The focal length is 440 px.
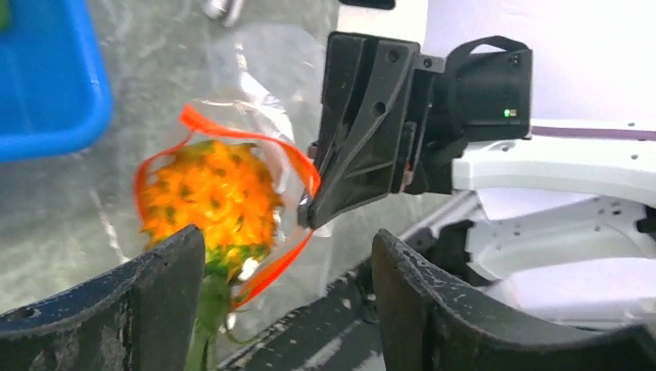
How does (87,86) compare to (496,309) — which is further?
(87,86)

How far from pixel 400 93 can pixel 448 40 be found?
60.8cm

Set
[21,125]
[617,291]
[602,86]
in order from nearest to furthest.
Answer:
[21,125]
[602,86]
[617,291]

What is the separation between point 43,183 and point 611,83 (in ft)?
2.476

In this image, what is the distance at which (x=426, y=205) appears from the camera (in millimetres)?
773

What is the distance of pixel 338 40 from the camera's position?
0.276 meters

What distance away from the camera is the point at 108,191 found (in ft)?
1.399

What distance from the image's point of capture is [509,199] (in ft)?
2.780

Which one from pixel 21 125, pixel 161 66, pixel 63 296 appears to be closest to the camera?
pixel 63 296

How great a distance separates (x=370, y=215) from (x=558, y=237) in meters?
0.264

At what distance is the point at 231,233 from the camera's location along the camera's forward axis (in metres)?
0.246

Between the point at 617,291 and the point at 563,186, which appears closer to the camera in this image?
the point at 563,186

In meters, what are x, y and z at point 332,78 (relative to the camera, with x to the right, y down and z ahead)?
(0.003, -0.068, 0.277)

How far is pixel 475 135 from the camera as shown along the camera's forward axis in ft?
1.218

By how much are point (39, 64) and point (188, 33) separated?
19.1 centimetres

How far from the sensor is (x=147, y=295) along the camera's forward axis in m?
0.090

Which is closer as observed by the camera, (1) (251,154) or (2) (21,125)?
(1) (251,154)

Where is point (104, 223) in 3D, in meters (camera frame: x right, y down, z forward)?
(-0.217, 0.037, 0.417)

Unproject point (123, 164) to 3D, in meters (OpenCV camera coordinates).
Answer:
(-0.211, -0.022, 0.442)

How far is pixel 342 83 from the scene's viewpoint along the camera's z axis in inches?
10.80

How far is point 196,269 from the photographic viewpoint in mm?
130

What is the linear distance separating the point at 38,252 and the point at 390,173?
1.032 ft

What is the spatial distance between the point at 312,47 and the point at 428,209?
336mm
